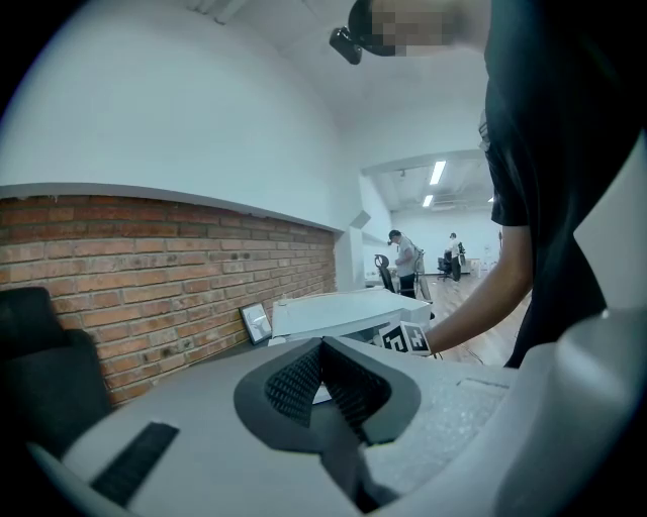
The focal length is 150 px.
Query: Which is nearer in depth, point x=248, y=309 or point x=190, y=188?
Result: point x=190, y=188
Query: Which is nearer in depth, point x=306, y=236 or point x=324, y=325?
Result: point x=324, y=325
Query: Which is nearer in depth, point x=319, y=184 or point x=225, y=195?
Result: point x=225, y=195
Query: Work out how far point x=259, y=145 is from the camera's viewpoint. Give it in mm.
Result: 652
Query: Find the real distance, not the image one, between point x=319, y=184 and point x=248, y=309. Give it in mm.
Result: 1067
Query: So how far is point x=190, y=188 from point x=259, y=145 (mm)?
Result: 447
